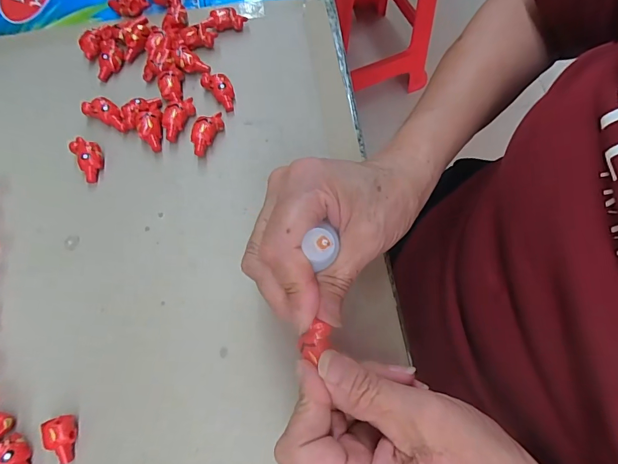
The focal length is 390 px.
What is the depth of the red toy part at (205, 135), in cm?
29.5
